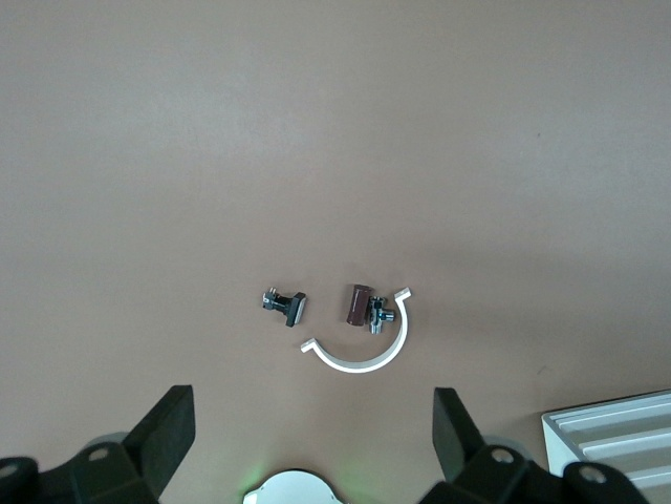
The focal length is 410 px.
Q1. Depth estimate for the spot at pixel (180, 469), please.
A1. Approximately 72.1 centimetres.

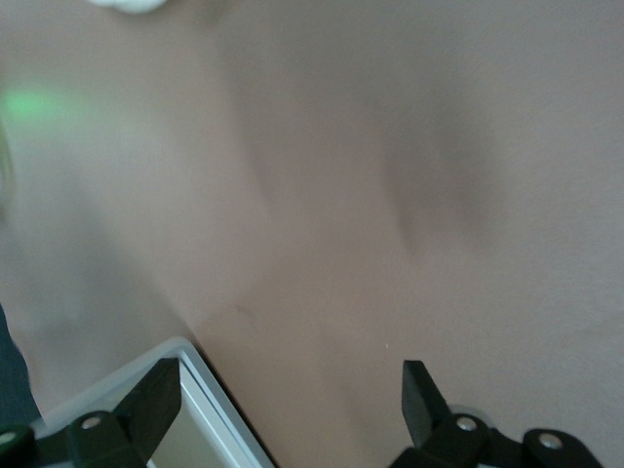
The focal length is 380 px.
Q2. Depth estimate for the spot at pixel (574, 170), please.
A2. Approximately 17.5 centimetres.

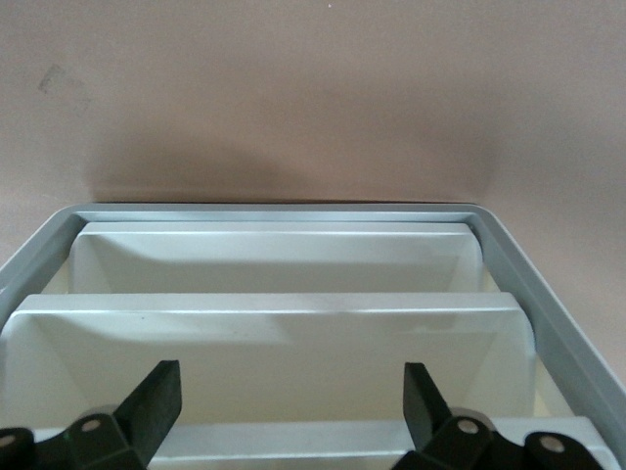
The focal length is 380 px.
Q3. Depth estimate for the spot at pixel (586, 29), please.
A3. Approximately 19.6 centimetres.

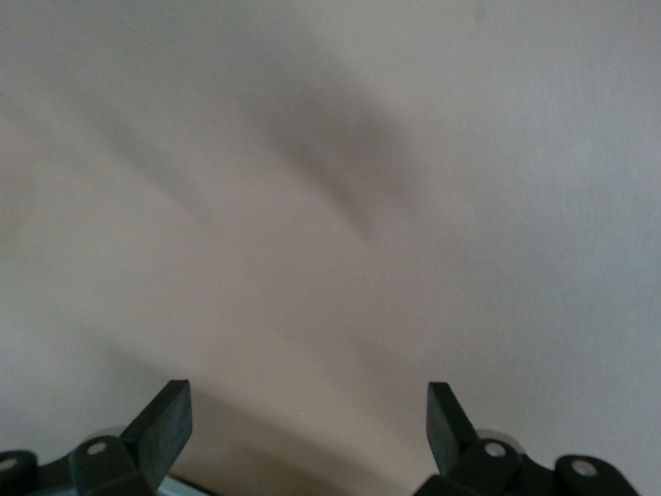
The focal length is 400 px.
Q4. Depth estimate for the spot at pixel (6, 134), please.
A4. Approximately 24.1 centimetres.

